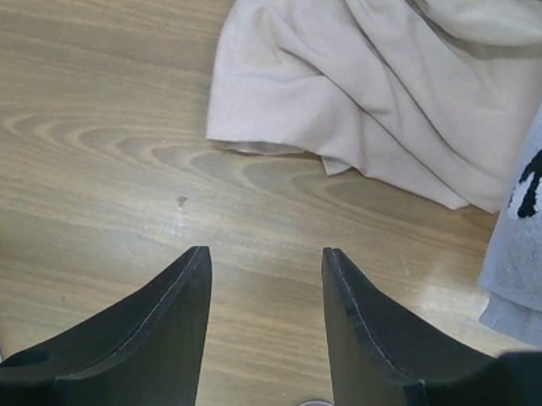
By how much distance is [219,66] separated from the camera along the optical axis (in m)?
0.337

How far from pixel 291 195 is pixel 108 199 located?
12.2 centimetres

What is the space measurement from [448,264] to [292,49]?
0.177 meters

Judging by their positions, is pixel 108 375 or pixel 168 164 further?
pixel 168 164

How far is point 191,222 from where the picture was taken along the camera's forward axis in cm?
35.2

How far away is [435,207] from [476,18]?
4.91 inches

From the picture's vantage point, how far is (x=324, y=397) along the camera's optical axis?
34.0cm

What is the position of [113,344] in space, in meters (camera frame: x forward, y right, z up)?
(0.082, -0.024, -0.022)

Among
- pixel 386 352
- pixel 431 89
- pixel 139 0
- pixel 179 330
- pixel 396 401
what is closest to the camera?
pixel 396 401

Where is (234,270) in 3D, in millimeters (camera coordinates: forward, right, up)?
(349, -24, -45)

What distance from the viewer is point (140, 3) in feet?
1.212

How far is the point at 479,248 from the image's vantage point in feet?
1.160

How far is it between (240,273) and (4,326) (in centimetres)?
15.4

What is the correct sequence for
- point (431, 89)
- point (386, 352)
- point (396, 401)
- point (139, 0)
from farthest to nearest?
point (139, 0), point (431, 89), point (386, 352), point (396, 401)

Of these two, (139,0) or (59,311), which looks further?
(139,0)

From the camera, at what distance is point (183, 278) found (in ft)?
0.383

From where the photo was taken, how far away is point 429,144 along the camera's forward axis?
0.344 metres

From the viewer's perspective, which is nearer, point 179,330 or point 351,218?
point 179,330

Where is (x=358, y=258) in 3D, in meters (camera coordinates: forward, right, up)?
(0.351, 0.059, -0.037)

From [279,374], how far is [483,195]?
0.587ft

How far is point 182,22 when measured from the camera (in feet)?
1.209

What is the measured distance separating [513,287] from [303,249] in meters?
0.140

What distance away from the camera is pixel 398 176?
1.152 feet
